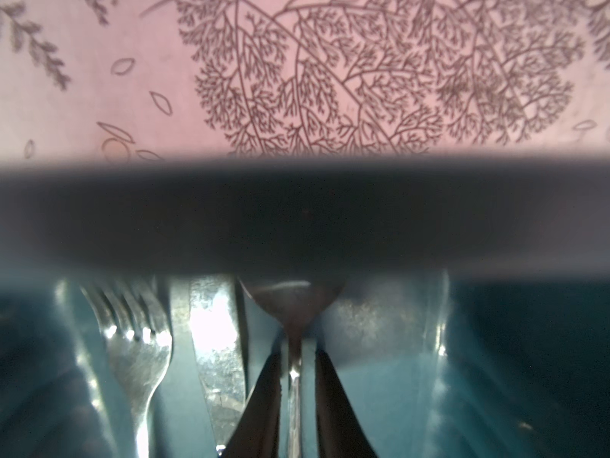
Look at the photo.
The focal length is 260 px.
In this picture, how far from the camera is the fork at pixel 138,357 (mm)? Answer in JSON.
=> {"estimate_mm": 91}
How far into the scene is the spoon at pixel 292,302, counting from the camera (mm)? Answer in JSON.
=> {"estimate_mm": 88}
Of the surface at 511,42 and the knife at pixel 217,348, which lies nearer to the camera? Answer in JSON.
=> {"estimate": "surface at 511,42"}
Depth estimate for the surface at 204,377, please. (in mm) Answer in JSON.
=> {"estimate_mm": 96}
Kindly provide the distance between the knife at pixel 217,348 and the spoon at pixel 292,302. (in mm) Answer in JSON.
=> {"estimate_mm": 33}
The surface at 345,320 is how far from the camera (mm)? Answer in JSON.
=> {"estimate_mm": 93}
